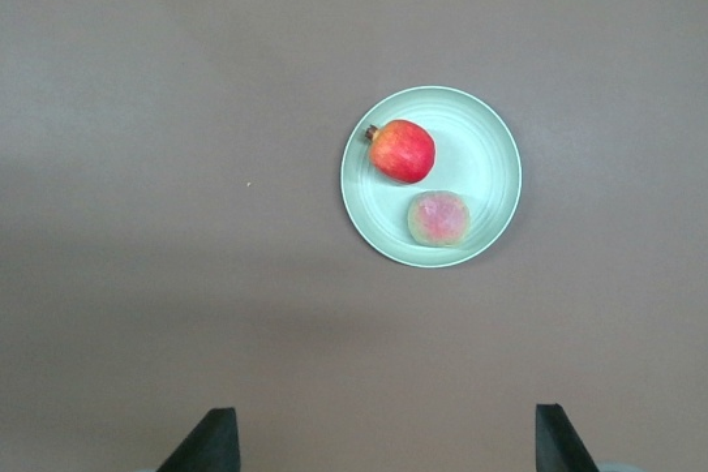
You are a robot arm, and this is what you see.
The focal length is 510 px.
Which way should the wrist camera pan, left or right, to push the green plate at (476, 154) out of the image soonest?
left
Which edge of the photo, left or right, is the green plate at (476, 154) farther from?
left
If a gripper can open just wide enough to grasp the fruit at (400, 151), can it open wide enough to grasp the green plate at (476, 154)?
no
Which would use up less space in a suitcase: the fruit at (400, 151) or the green plate at (476, 154)?
the fruit
